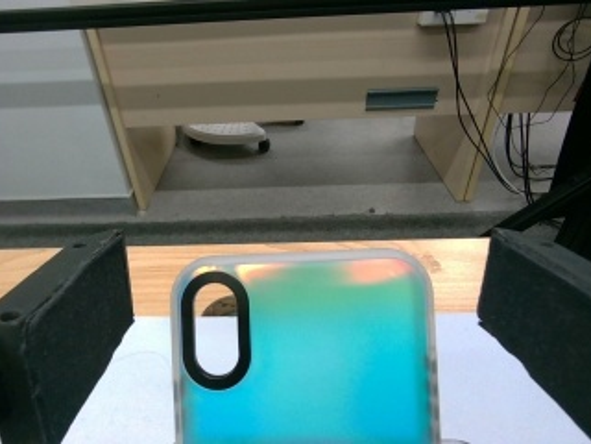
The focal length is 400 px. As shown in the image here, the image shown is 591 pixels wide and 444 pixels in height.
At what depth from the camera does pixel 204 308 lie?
0.952ft

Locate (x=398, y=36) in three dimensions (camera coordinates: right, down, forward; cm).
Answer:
(28.5, -52.0, 113.7)

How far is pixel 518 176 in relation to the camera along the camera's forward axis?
153.3 cm

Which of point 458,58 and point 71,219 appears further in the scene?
point 71,219

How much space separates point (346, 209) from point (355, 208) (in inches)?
1.50

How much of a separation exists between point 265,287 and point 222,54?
46.29 inches

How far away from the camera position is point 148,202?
1.50 meters

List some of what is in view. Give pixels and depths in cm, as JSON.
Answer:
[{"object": "phone case", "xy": [309, 348], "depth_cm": 11.3}, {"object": "wooden cabinet", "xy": [268, 74], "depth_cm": 119.5}]

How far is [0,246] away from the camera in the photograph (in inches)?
51.78

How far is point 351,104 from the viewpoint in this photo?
1260mm

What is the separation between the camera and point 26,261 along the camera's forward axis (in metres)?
0.33

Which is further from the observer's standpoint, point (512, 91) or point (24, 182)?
point (24, 182)

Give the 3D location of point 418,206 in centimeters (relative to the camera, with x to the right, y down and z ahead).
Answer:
(44.1, -5.7, 147.9)

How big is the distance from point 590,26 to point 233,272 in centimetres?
142.3

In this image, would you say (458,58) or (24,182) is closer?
(458,58)

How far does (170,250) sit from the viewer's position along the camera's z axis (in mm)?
341

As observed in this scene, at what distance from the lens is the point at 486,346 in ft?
0.78

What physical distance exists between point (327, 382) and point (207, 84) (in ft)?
4.00
